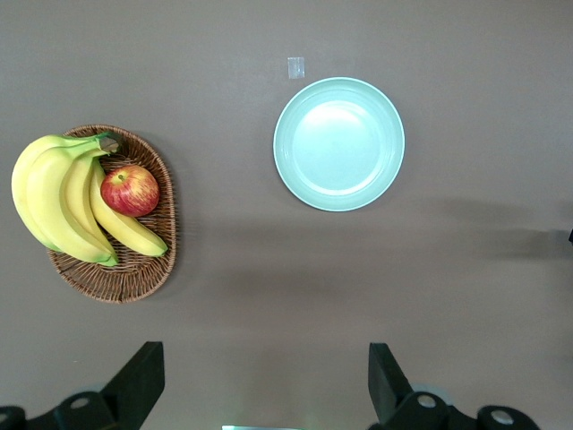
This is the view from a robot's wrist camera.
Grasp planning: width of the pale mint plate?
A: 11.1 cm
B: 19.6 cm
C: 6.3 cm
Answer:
B
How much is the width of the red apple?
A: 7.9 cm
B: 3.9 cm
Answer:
A
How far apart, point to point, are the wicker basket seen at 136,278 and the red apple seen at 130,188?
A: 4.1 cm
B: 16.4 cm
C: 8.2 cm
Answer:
B
